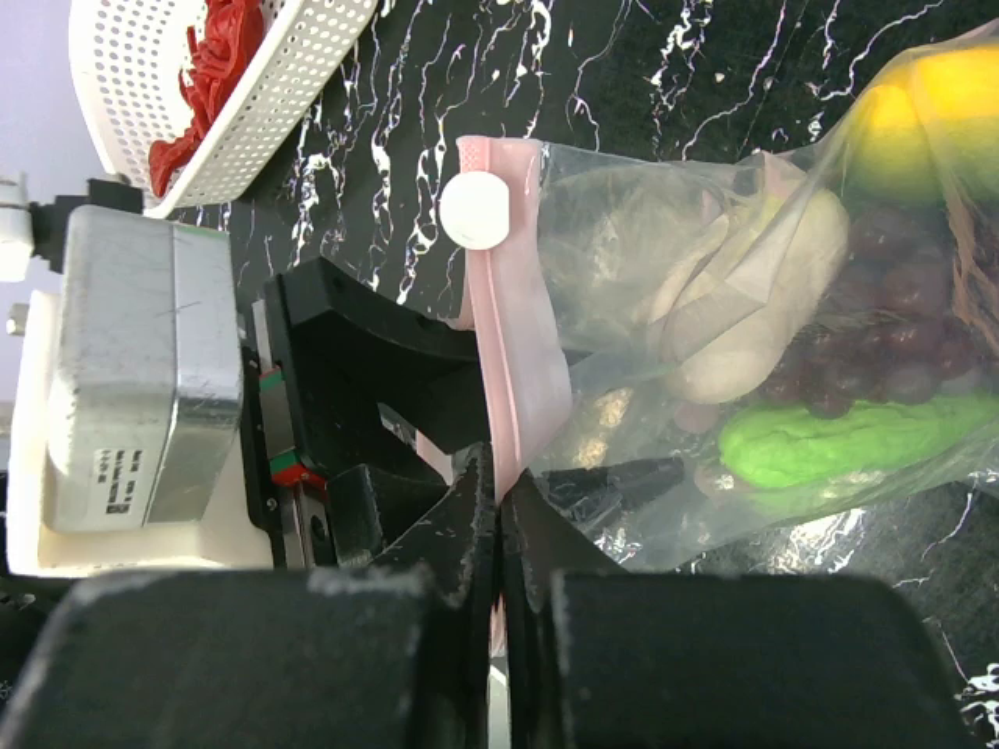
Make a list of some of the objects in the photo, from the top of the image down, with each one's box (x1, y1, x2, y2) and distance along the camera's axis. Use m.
1. white plastic basket: [69, 0, 376, 217]; 0.599 m
2. dark purple grape bunch: [760, 208, 979, 418]; 0.293 m

